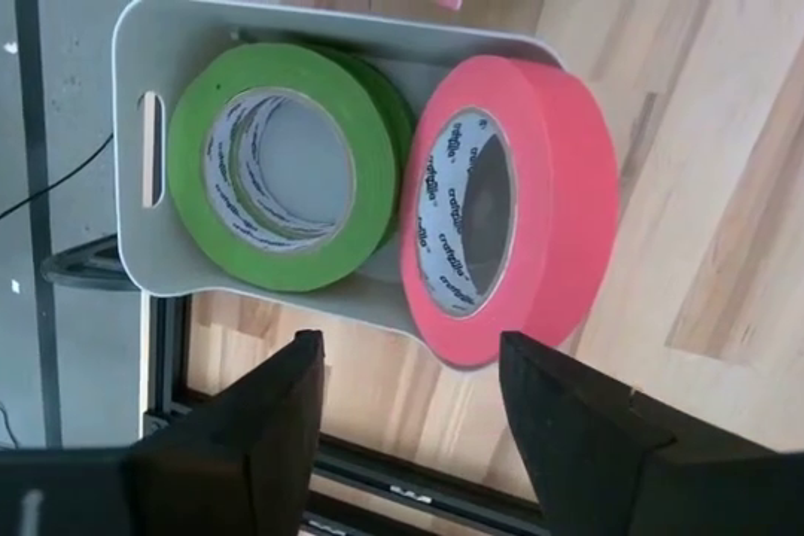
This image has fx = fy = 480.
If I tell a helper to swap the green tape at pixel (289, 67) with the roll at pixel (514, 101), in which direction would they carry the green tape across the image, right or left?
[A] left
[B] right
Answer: B
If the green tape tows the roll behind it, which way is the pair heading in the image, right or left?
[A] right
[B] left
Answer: B
